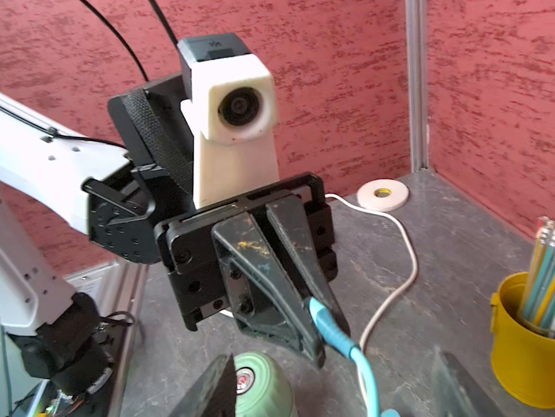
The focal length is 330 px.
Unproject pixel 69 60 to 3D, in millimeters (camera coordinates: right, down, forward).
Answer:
(-363, -249, 649)

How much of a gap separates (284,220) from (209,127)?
0.06 m

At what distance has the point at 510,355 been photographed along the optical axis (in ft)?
1.14

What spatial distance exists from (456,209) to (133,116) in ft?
2.14

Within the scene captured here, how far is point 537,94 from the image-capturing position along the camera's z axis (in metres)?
0.46

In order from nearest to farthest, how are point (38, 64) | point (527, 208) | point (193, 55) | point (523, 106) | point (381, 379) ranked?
point (193, 55)
point (381, 379)
point (523, 106)
point (527, 208)
point (38, 64)

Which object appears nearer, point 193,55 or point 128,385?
point 193,55

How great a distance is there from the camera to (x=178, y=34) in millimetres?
651

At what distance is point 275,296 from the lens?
0.493 ft

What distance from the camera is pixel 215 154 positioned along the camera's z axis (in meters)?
0.18

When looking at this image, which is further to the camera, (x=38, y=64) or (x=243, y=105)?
(x=38, y=64)

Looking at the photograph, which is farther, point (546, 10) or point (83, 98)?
point (83, 98)

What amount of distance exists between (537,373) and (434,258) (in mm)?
261

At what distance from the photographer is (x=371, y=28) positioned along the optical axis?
0.70 meters

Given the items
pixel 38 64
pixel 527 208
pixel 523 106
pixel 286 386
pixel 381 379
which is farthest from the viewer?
pixel 38 64

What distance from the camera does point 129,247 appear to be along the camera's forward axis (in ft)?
0.97

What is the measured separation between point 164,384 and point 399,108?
28.75 inches

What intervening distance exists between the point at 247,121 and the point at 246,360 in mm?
303

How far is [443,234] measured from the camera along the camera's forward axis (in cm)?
61.6

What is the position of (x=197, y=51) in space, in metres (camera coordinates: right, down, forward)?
(-0.035, -0.067, 0.154)

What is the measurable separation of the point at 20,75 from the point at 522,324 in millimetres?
859

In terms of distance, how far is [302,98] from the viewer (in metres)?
0.75

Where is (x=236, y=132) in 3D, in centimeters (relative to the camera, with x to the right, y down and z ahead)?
(-1.8, -3.4, 16.0)
